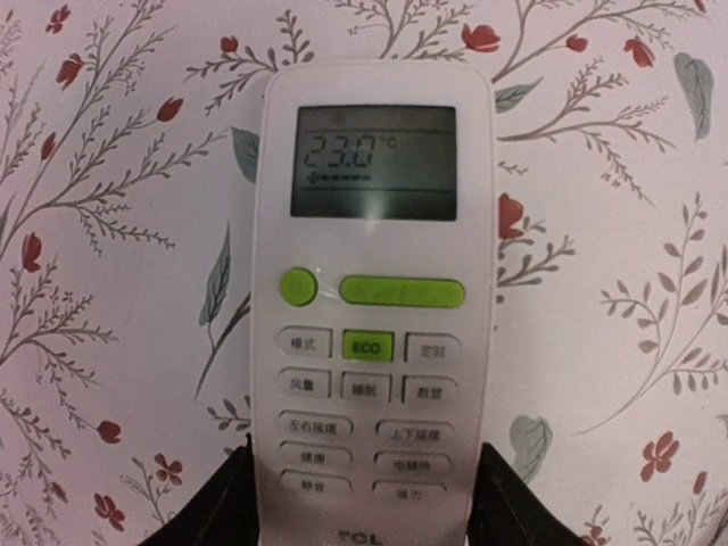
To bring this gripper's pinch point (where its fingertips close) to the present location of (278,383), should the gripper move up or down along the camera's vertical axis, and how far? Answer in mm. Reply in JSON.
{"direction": "up", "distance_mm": 26}

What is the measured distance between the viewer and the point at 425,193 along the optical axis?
0.081 metres

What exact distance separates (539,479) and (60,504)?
0.621 feet

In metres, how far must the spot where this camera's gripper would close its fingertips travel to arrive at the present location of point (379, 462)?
0.016

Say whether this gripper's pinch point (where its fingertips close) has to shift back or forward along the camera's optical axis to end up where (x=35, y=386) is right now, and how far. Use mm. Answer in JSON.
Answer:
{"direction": "forward", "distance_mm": 19}

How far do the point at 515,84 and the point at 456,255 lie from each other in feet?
0.183

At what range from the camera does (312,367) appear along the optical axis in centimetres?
8.2

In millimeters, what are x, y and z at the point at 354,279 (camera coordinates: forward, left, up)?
(82, 1, -2)

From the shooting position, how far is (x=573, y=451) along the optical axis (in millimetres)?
92

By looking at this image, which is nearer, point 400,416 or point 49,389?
point 400,416

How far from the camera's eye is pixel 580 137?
93 mm

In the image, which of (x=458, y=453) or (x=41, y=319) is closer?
(x=458, y=453)

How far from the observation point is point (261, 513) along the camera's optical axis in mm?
69

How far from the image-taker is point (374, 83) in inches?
3.25

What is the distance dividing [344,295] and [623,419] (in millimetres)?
90

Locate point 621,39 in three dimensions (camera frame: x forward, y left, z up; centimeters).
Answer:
(9.0, -8.4, 7.4)

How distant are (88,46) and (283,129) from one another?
111 millimetres

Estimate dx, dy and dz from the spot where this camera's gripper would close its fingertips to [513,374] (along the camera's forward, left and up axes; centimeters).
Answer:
(0.1, -4.0, 2.4)

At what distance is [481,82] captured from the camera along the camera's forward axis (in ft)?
0.262

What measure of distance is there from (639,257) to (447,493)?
81 millimetres

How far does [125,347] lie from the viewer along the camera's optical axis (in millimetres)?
107

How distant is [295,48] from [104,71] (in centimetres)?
7.7

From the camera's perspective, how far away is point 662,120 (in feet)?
0.293

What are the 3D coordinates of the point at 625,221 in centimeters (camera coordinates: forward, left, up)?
(9.1, -7.4, 1.3)
